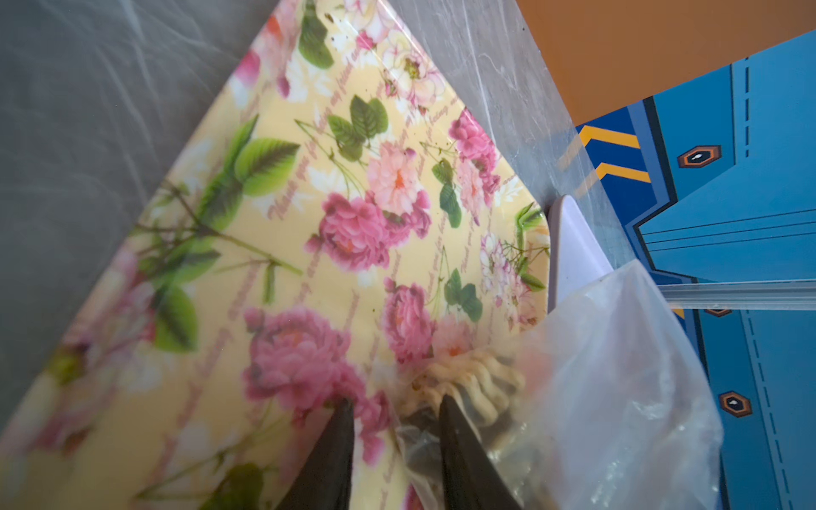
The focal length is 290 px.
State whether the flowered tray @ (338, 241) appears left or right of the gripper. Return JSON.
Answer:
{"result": "left"}
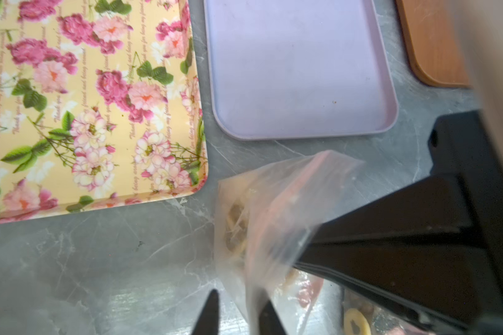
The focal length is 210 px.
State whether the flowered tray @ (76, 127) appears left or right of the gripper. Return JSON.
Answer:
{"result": "left"}
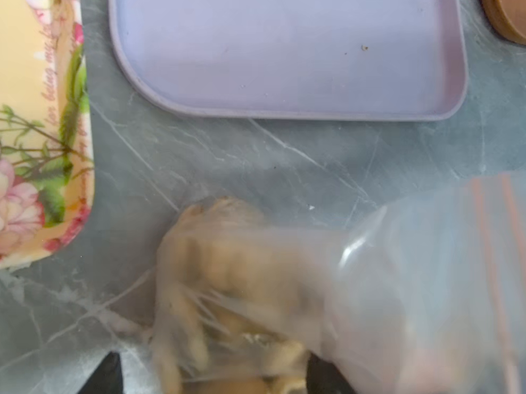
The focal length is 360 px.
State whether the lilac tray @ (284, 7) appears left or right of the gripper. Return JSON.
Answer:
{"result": "right"}
